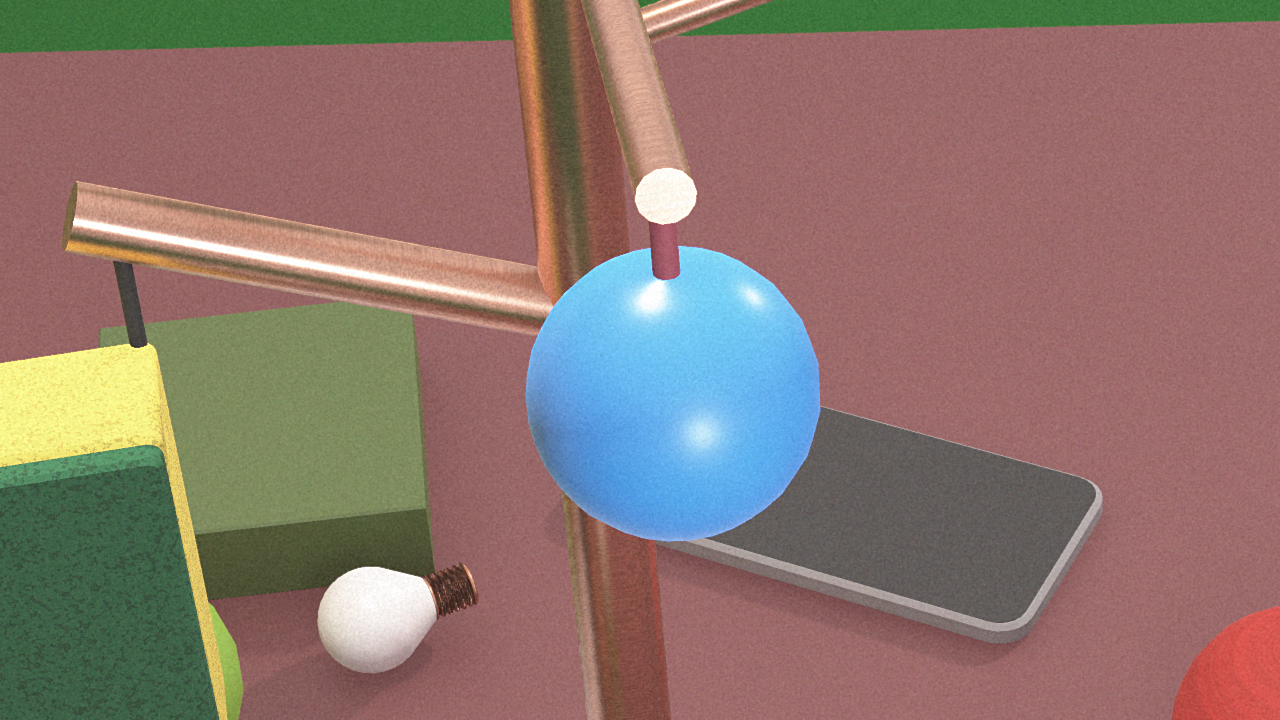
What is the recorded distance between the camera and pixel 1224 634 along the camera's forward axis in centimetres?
96.9

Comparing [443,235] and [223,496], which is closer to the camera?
[223,496]

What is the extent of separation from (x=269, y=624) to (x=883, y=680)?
0.19 m

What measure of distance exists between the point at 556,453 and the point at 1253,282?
2.449ft

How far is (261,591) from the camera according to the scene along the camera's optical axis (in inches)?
43.13

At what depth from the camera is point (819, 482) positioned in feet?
3.63

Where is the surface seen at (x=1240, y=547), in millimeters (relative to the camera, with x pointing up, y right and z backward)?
(-57, 183, -1084)

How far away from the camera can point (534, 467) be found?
3.726 ft

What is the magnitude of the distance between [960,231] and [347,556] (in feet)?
0.85

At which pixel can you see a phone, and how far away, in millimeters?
(917, 529), 1088 millimeters

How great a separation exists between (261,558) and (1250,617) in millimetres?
306

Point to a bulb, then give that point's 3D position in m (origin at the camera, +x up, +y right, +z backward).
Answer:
(388, 613), at (-0.075, -0.074, -1.047)

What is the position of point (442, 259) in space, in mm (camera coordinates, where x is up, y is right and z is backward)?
(19, -38, -687)

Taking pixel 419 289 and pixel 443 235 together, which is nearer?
pixel 419 289

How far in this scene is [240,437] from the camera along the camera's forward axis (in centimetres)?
111.2

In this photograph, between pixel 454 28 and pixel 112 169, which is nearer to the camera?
pixel 112 169

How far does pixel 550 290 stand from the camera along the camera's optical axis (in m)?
0.69

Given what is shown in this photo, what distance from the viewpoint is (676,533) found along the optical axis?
0.47 meters

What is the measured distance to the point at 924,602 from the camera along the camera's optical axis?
106.2 cm
